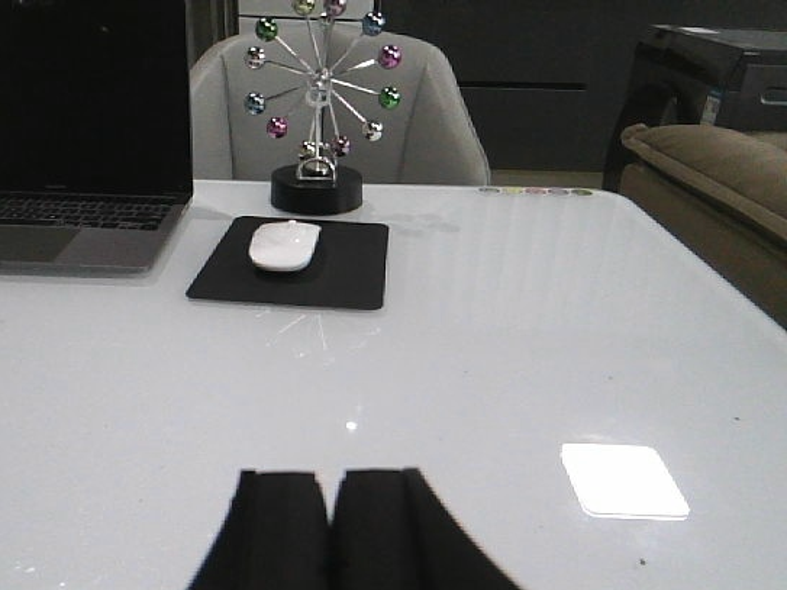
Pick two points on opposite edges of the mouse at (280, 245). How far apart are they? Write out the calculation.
Real size ~ 5.7 cm
Opposite edges: (252, 239), (312, 252)
Size in pixels = sqrt((312 - 252)**2 + (252 - 239)**2) = 61 px
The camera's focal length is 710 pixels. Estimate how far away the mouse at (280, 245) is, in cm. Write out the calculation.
Depth = focal length * real size / size in pixels = 710 * 5.7 / 61 = 66.3 cm
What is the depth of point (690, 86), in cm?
180.5
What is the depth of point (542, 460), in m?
0.410
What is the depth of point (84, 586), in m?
0.323
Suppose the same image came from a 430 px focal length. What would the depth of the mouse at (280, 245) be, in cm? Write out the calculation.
Depth = focal length * real size / size in pixels = 430 * 5.7 / 61 = 40.2 cm
